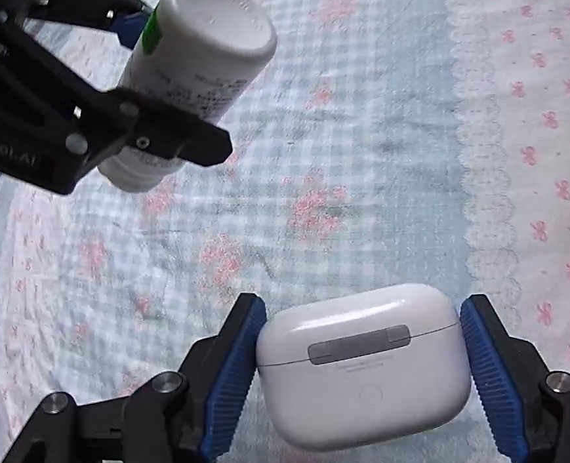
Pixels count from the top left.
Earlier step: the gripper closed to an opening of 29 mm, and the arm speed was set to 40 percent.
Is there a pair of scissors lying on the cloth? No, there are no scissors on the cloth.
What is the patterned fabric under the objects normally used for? It is normally used as a covering, such as for a bed or table.
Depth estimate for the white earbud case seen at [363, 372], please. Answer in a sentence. The camera sees the white earbud case seen at [363, 372] at a depth of 92 millimeters.
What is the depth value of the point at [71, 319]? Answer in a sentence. From where the picture was taken, the point at [71, 319] is about 397 millimeters away.
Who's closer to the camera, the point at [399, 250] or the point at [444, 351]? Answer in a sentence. Comparing the point at [399, 250] and the point at [444, 351], the smaller distance from the camera belongs to the point at [444, 351].
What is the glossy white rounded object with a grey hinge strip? An earbud charging case
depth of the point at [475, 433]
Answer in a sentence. Along the camera's viewing axis, the point at [475, 433] is 233 millimeters out.
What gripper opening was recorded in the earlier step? 29 mm
